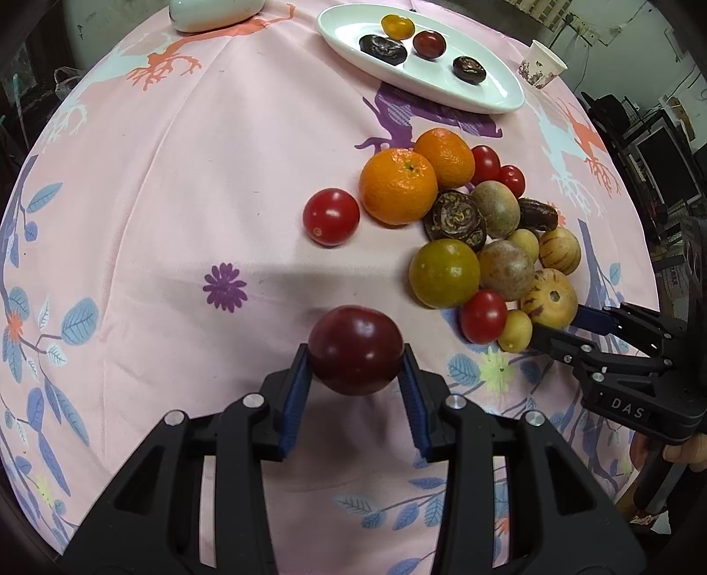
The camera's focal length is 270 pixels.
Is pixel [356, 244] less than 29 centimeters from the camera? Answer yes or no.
Yes
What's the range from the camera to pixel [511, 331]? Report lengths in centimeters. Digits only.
14.7
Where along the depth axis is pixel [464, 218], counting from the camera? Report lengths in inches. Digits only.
6.1
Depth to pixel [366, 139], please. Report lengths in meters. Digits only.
0.181
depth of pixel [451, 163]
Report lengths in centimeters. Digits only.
15.3
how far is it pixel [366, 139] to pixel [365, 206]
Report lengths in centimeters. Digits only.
6.5
